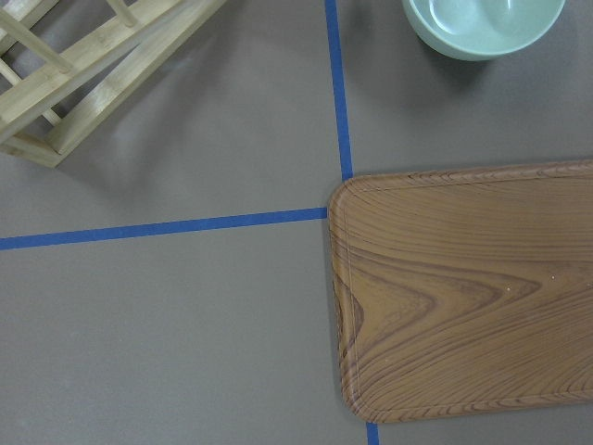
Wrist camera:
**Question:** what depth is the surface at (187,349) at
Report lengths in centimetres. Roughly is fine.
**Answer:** ~38 centimetres

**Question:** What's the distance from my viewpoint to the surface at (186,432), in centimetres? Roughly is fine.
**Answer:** ~38 centimetres

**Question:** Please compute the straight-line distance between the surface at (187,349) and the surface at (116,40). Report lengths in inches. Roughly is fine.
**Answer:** ~10 inches

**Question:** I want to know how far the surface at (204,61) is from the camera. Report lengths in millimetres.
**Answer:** ~386 millimetres

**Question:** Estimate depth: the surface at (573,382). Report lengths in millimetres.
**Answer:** ~382 millimetres

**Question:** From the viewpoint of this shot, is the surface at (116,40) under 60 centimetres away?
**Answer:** Yes

